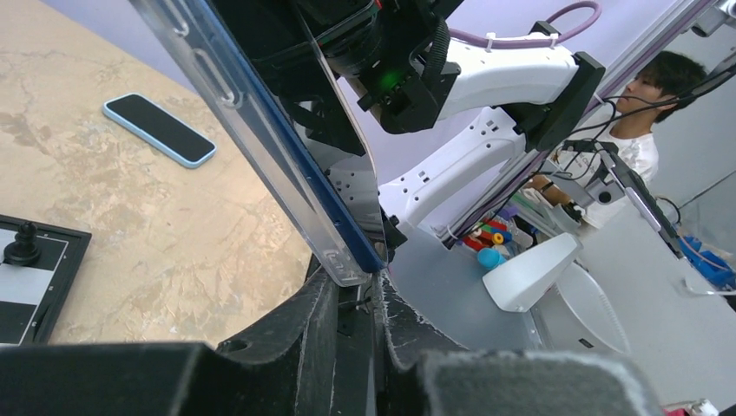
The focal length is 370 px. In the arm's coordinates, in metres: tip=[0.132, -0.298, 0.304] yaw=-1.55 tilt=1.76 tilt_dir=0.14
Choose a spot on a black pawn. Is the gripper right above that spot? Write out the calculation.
Black pawn: at (22, 251)
Where the gripper would land: below the picture
Offset right in the picture ≈ -0.191 m
Offset up in the picture ≈ 0.136 m
Picture right, in the arm's axes = (cos(yaw), sin(yaw)) = (cos(-1.55), sin(-1.55)) = (0.021, -1.000)
Picture up, in the arm's axes = (-sin(yaw), cos(yaw)) = (1.000, 0.021)
Move = offset right × picture right + offset up × picture up = -0.191 × (0.021, -1.000) + 0.136 × (1.000, 0.021) = (0.132, 0.194) m
New position = tip + move = (0.132, -0.298) + (0.132, 0.194) = (0.264, -0.104) m
Distance to move = √(0.132² + 0.194²) = 0.235 m
Lined up (within 0.02 m)? 0.235 ≥ 0.02, so no
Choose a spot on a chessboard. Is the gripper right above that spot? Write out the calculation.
Chessboard: at (36, 283)
Where the gripper would land: below the picture
Offset right in the picture ≈ -0.169 m
Offset up in the picture ≈ 0.121 m
Picture right, in the arm's axes = (cos(yaw), sin(yaw)) = (cos(-1.55), sin(-1.55)) = (0.021, -1.000)
Picture up, in the arm's axes = (-sin(yaw), cos(yaw)) = (1.000, 0.021)
Move = offset right × picture right + offset up × picture up = -0.169 × (0.021, -1.000) + 0.121 × (1.000, 0.021) = (0.117, 0.172) m
New position = tip + move = (0.132, -0.298) + (0.117, 0.172) = (0.249, -0.126) m
Distance to move = √(0.117² + 0.172²) = 0.208 m
Lined up (within 0.02 m)? 0.208 ≥ 0.02, so no
